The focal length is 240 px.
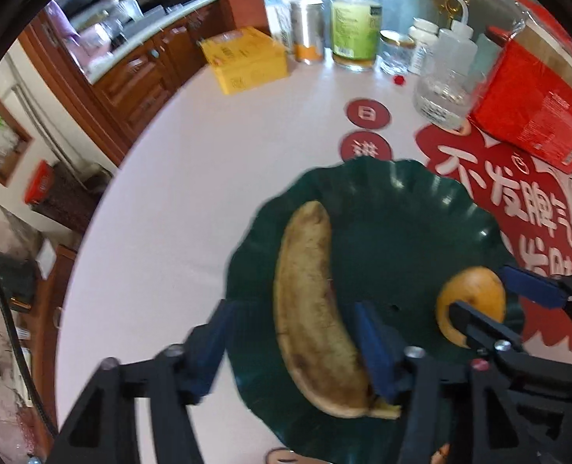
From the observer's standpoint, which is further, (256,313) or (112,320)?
(112,320)

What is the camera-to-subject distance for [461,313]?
0.102 m

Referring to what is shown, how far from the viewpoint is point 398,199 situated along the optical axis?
180 mm

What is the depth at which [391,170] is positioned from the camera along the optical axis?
18.1cm

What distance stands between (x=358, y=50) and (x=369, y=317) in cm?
34.9

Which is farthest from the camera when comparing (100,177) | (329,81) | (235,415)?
(100,177)

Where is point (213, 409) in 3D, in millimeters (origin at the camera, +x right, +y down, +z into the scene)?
(-58, 138, 143)

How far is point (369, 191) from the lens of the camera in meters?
0.182

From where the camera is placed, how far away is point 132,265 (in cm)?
20.2

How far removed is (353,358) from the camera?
10.5 centimetres

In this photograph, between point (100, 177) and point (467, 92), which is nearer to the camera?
point (467, 92)

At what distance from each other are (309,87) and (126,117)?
104.2 centimetres

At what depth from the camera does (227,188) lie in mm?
224

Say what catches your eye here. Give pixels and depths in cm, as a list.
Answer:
- green plate [410,214]: 17.8 cm
- banana [316,315]: 12.3 cm

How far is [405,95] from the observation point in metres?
0.265

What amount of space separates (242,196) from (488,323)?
211 millimetres

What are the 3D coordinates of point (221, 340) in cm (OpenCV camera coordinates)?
(-2.7, 4.4, 8.9)

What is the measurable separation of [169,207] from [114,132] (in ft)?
2.998
